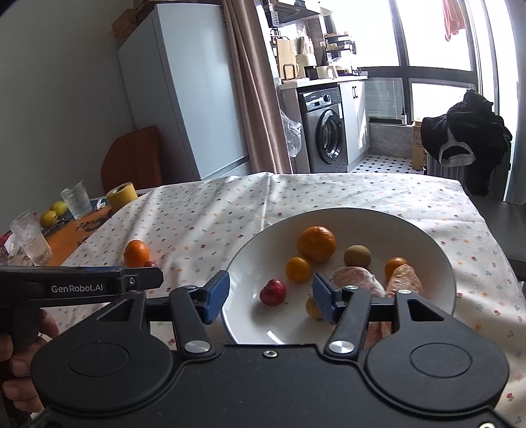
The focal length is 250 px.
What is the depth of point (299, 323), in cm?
19.7
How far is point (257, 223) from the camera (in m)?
0.36
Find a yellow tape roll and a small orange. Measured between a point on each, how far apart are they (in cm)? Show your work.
Yellow tape roll: pixel (119, 197), depth ≈ 52.2 cm
Small orange: pixel (316, 243), depth ≈ 24.3 cm
Offset across the image ≈ 42.5 cm
Depth offset = 52.2 − 24.3 = 27.9 cm
Distance = √(offset across the image² + depth offset²) = √(42.5² + 27.9²) = 50.8 cm
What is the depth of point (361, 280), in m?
0.20
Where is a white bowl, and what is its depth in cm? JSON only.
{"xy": [251, 321], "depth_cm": 19.1}
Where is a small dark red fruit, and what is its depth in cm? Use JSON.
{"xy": [273, 295], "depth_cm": 20.9}
